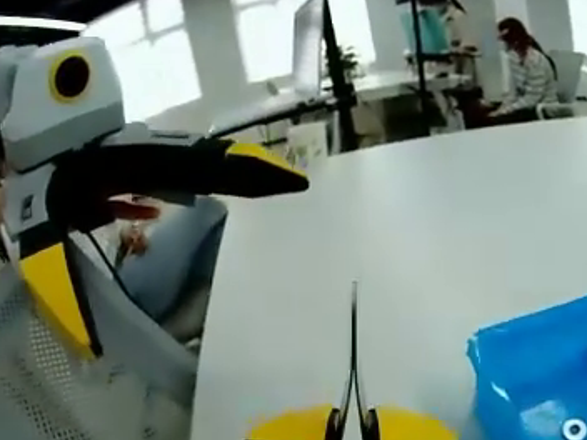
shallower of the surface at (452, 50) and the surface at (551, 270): surface at (551, 270)
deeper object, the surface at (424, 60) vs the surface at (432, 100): surface at (432, 100)
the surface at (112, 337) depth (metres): 0.23
